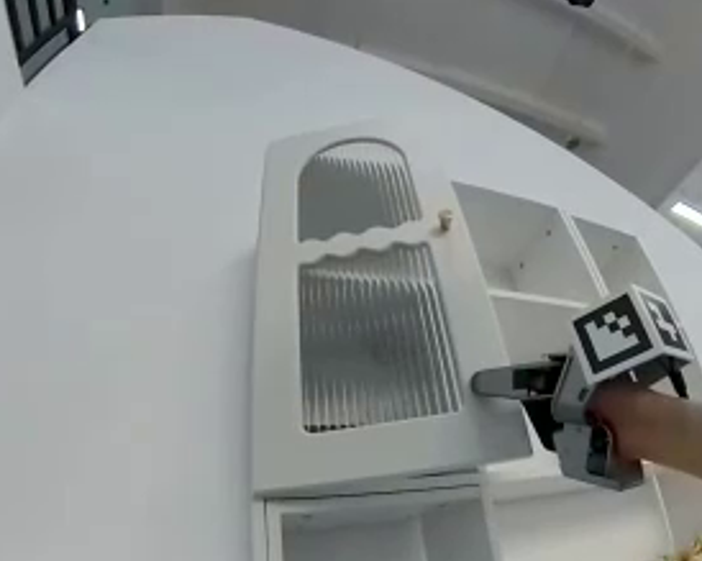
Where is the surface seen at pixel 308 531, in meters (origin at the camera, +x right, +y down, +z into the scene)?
(-0.076, 0.402, 0.537)

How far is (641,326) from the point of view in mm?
252

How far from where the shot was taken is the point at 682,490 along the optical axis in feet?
2.158

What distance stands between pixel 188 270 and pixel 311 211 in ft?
1.293

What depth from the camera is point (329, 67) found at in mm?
1819

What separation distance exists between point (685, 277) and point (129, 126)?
2.317 m

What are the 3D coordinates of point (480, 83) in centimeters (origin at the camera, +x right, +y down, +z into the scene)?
(169.9, -278.8, 521.3)

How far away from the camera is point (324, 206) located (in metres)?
0.639

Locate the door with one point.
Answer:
(365, 339)

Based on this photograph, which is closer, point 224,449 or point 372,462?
point 372,462

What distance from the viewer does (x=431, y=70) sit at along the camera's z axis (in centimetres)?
511.6

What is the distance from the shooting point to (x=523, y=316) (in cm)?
71.9

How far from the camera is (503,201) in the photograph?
35.94 inches

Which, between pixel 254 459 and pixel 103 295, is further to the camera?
pixel 103 295

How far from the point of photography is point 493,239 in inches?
39.39

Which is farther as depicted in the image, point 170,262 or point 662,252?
point 662,252

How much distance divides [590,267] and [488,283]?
0.295 m

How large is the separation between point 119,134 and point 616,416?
1458 mm
